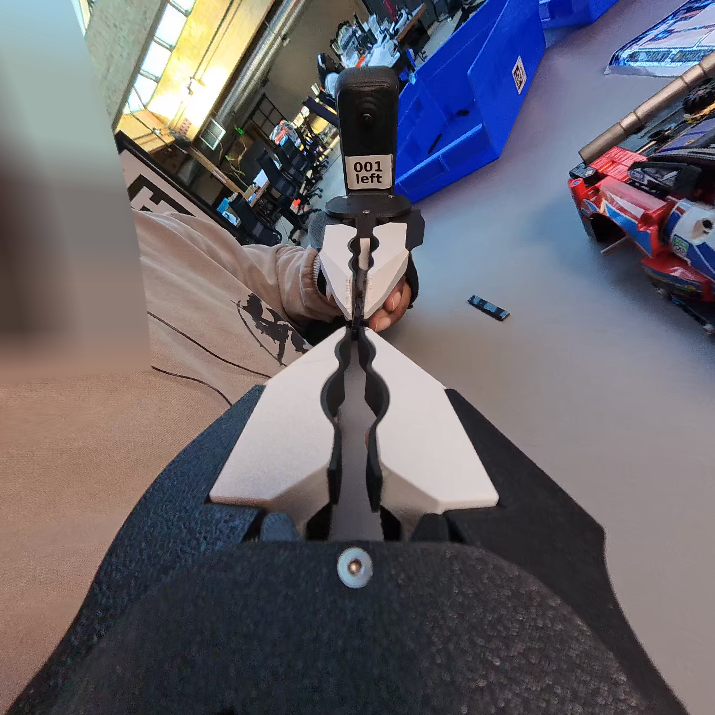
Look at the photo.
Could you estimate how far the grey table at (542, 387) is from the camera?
Approximately 19.4 centimeters.
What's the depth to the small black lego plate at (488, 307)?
Approximately 25.9 centimeters.
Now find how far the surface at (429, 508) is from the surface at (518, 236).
Approximately 29.8 centimeters.
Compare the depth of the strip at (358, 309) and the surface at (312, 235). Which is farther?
The surface at (312, 235).
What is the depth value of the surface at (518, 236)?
Approximately 28.4 centimeters.
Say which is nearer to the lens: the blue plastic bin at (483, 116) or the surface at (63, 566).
The surface at (63, 566).
